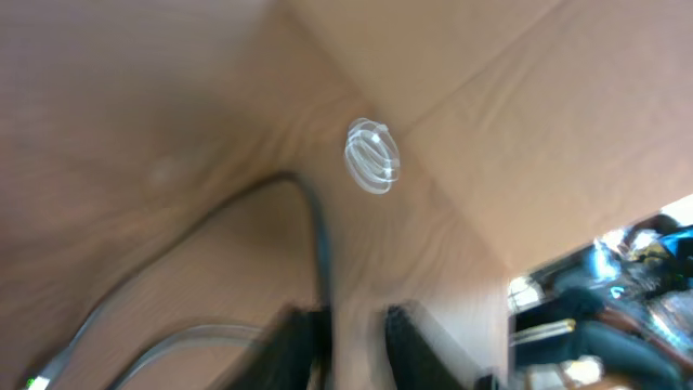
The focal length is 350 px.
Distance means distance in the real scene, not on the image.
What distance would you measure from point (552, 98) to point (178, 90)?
608 millimetres

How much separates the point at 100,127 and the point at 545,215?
74.0 centimetres

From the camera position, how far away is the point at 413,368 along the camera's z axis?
0.07m

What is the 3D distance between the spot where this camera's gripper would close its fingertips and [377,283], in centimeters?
36.6

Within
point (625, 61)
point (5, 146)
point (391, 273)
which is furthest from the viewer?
point (625, 61)

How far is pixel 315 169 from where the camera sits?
19.91 inches

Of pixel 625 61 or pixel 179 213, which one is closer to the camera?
pixel 179 213

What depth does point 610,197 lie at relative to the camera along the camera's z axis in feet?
2.14

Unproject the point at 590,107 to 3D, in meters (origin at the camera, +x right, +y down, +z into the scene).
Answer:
(0.423, -0.157, 0.611)

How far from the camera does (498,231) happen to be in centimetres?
75.4

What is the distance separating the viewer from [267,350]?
0.221 feet

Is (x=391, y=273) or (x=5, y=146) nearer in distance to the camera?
(x=5, y=146)

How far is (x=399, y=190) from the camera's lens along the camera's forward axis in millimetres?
652

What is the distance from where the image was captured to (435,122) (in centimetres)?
72.2

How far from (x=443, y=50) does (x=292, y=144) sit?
371 millimetres

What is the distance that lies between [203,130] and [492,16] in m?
0.53

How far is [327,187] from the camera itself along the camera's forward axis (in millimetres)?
499

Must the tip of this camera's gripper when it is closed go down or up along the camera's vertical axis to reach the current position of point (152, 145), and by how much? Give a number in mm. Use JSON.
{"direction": "up", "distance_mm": 83}

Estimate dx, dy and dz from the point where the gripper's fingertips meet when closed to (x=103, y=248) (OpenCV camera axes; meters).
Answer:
(-0.180, 0.004, 0.160)

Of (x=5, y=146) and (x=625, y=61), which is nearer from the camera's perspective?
(x=5, y=146)

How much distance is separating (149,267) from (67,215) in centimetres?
6.7

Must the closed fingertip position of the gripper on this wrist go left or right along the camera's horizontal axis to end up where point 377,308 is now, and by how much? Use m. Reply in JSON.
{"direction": "right", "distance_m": 0.034}

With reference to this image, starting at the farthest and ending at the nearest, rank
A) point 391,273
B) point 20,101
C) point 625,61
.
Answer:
point 625,61
point 391,273
point 20,101

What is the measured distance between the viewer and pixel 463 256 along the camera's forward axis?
26.66 inches

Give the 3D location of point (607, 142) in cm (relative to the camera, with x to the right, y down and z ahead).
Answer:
(46.0, -9.7, 62.0)

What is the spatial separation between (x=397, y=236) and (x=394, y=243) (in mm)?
21

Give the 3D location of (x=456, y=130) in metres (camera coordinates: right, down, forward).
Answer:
(0.216, -0.135, 0.712)
